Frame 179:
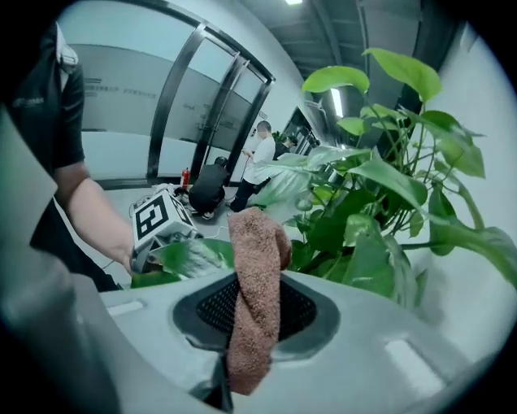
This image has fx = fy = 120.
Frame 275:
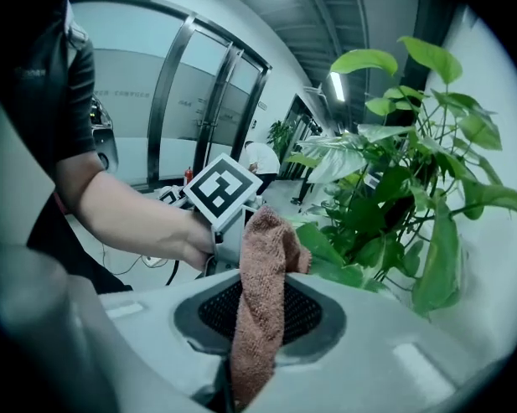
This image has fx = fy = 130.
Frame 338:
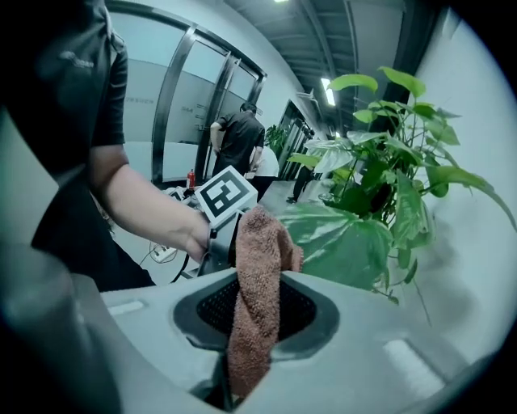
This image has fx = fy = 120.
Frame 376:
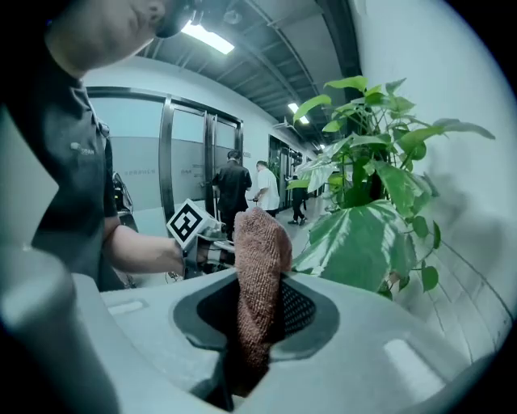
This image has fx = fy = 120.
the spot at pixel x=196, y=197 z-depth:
7ft
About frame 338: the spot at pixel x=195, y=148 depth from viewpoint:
6ft
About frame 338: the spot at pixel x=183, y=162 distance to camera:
6ft
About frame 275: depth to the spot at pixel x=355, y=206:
1ft
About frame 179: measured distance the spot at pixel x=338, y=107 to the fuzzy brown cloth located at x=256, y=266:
13ft
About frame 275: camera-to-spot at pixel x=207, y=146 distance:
6ft
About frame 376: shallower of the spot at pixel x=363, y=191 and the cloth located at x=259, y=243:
The cloth located at x=259, y=243
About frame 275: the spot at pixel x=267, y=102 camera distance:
7ft
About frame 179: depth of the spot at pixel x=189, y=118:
5ft
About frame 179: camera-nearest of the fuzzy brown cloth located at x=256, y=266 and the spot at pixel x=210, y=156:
The fuzzy brown cloth located at x=256, y=266
